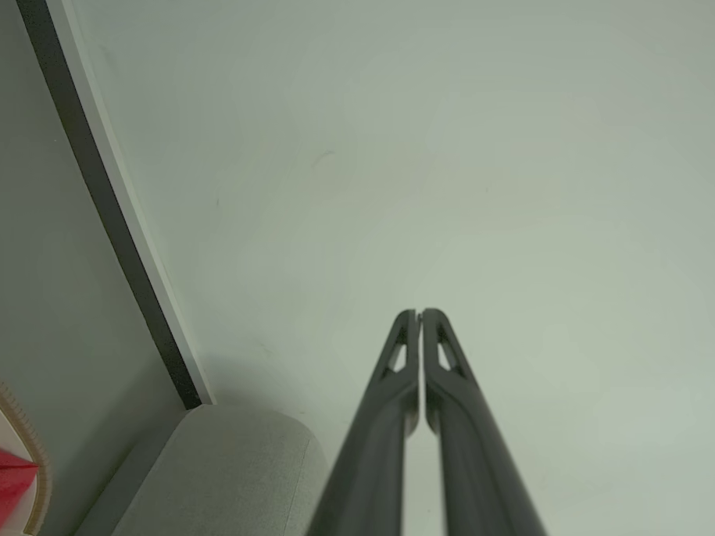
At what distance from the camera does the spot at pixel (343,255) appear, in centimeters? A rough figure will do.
About 65 cm from the camera.

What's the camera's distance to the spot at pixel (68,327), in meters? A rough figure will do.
Approximately 0.61 m.

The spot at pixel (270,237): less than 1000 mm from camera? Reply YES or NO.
YES

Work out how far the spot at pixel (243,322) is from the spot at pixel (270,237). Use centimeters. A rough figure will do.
Estimated: 19 cm.

